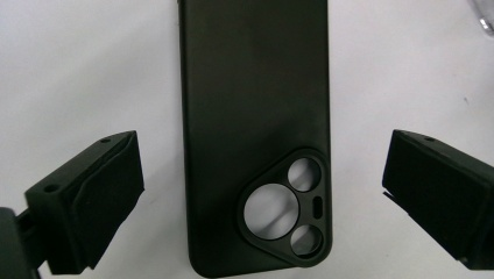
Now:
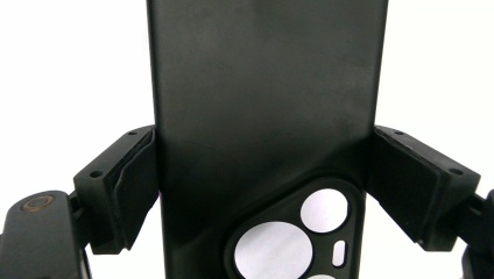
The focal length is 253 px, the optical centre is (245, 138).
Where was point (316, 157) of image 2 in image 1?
moved
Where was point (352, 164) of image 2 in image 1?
moved
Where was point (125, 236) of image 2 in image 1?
on the gripper
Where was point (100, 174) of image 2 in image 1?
on the gripper
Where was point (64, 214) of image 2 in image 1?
on the gripper
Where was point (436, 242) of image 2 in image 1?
on the gripper
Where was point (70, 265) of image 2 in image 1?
on the gripper
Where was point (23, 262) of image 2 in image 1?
on the gripper
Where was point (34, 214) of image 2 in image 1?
on the gripper
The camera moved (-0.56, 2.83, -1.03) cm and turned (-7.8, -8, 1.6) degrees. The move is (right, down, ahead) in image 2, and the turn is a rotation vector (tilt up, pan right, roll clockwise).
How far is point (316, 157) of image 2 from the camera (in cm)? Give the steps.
Same point in image 1: it moved, so can't triangulate
Estimated depth ≈ 8.3 cm
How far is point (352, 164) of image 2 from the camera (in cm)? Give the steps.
Same point in image 1: it moved, so can't triangulate
Estimated depth ≈ 8.5 cm
